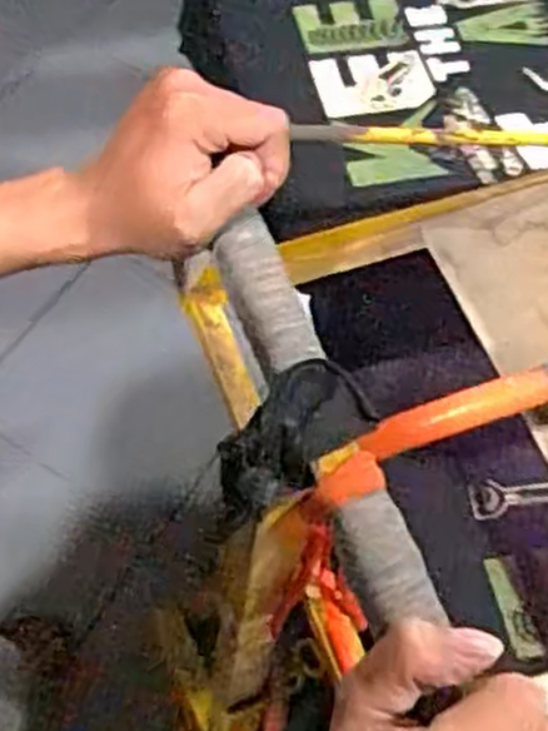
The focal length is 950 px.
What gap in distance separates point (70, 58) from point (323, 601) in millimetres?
1928

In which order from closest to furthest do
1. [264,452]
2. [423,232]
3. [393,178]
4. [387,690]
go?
[387,690] < [264,452] < [423,232] < [393,178]

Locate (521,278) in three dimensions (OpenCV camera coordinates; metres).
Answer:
(0.157, -0.055, 0.603)

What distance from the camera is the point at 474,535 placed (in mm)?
609

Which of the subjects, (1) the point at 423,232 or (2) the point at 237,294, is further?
(1) the point at 423,232

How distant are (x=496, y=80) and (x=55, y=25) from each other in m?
1.678

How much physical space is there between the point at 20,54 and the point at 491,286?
185.1 centimetres

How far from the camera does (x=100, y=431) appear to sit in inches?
68.30

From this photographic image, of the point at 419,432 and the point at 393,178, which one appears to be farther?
the point at 393,178

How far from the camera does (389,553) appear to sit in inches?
14.90

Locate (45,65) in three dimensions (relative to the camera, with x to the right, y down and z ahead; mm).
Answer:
(-535, -700, 2162)

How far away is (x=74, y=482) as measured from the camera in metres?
1.706

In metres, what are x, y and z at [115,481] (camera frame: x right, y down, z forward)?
(-0.278, 0.200, 1.709)

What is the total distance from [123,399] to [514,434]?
1.214 metres

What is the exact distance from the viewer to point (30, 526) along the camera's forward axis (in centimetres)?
166.7

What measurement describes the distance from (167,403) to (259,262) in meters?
1.329

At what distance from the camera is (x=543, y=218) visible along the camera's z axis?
24.17 inches

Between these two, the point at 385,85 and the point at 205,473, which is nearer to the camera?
the point at 385,85

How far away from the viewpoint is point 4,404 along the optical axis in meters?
1.731

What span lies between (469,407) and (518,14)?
0.496m

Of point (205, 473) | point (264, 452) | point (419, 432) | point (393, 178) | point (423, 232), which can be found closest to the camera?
point (264, 452)

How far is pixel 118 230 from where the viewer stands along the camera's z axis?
456 millimetres

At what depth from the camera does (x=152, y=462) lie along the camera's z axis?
1724 millimetres
